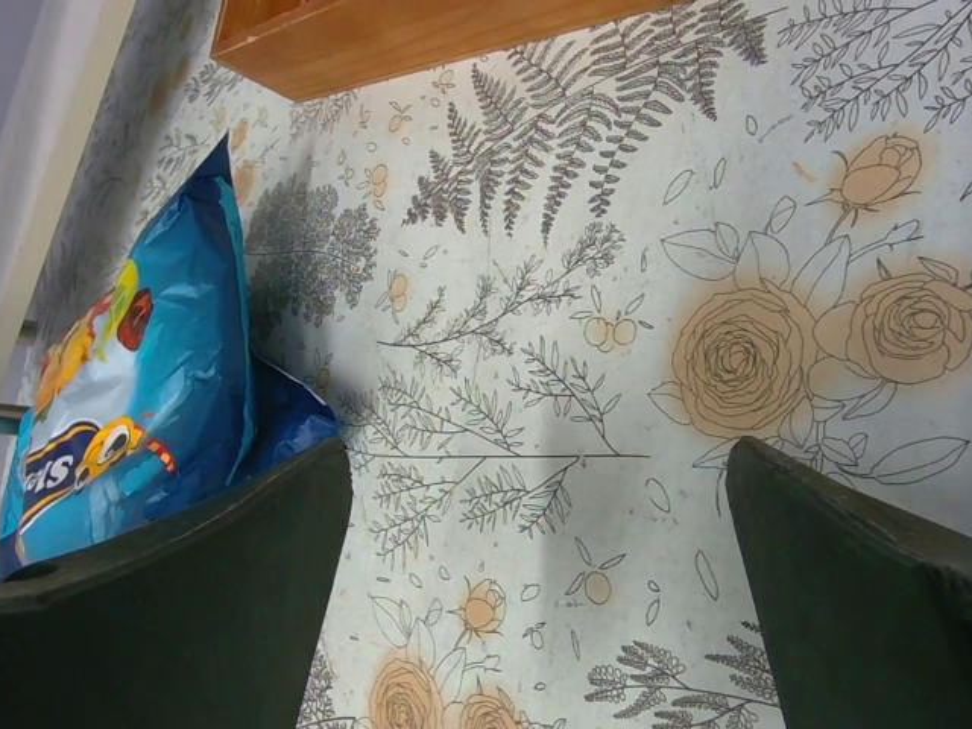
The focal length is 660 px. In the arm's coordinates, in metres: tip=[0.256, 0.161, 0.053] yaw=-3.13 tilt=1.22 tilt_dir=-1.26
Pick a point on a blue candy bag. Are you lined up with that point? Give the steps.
Blue candy bag: at (134, 439)
Spot straight below the gripper: (651, 467)
Error right in the picture ≈ -0.195 m
Error up in the picture ≈ 0.018 m
Picture right, in the arm's axes = (cos(yaw), sin(yaw)) = (cos(-3.13), sin(-3.13)) = (-1.000, -0.012)
Picture up, in the arm's axes = (-sin(yaw), cos(yaw)) = (0.012, -1.000)
Move = error right × picture right + error up × picture up = -0.195 × (-1.000, -0.012) + 0.018 × (0.012, -1.000) = (0.195, -0.016) m
Target = tip + move = (0.256, 0.161) + (0.195, -0.016) = (0.451, 0.145) m
Length of the move = √(0.195² + (-0.016)²) = 0.196 m
Lined up (within 0.02 m)? 0.196 ≥ 0.02, so no
